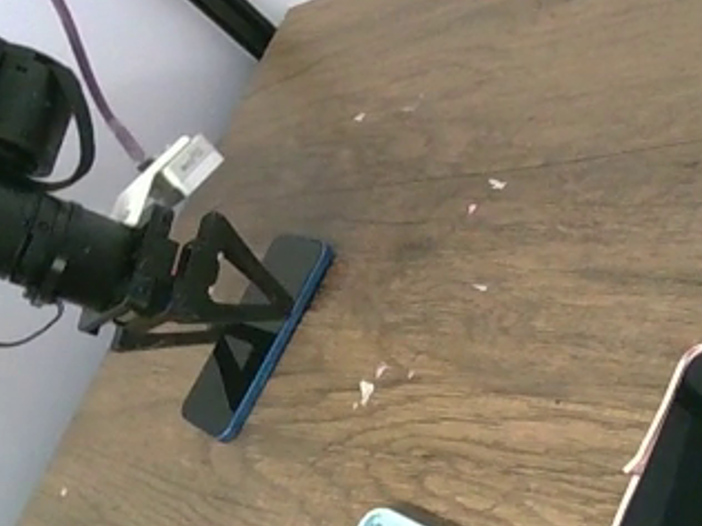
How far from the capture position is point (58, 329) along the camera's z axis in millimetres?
793

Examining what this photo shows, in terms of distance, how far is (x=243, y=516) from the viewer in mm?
502

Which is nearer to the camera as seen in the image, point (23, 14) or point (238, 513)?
point (238, 513)

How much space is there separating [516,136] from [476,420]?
0.181 metres

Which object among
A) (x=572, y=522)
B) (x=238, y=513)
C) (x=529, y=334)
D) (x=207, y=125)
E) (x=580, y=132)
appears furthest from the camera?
(x=207, y=125)

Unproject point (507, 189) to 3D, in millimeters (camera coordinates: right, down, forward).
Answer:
(89, -41, 491)

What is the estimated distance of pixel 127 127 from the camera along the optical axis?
84.2 centimetres

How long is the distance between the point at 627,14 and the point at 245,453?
13.56 inches

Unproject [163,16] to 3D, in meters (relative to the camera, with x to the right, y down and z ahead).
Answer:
(-0.181, -0.238, 0.865)

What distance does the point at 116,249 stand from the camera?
507mm

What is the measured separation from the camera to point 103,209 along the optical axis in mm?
822

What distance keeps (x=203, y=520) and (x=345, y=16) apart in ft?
1.477

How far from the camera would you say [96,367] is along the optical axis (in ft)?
2.680

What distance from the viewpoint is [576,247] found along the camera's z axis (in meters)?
0.429

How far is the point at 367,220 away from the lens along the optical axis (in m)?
0.574

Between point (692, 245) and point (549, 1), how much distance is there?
24.2 centimetres

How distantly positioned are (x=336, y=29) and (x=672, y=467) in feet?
1.793

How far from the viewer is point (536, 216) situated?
46.1 centimetres

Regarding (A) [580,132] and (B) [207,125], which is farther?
(B) [207,125]

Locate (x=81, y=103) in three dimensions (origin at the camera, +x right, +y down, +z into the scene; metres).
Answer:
(-0.159, -0.094, 0.525)

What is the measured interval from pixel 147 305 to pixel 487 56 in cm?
27.2

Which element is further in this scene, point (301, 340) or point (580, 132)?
point (301, 340)

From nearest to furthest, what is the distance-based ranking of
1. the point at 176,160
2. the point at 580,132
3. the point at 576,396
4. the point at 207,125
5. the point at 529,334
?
1. the point at 576,396
2. the point at 529,334
3. the point at 580,132
4. the point at 176,160
5. the point at 207,125
